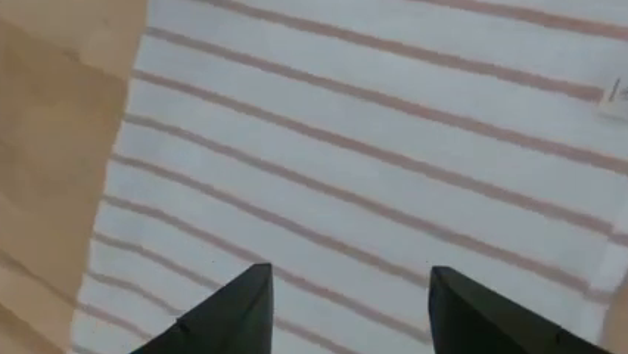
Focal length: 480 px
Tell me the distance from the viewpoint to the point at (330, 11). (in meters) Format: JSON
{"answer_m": 0.309}
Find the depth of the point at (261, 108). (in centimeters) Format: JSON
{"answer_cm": 32.7}
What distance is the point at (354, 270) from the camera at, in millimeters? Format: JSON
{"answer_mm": 303}
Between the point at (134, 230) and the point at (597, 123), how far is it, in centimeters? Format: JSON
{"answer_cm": 32.0}
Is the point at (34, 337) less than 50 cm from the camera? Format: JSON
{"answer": true}
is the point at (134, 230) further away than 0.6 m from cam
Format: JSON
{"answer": false}
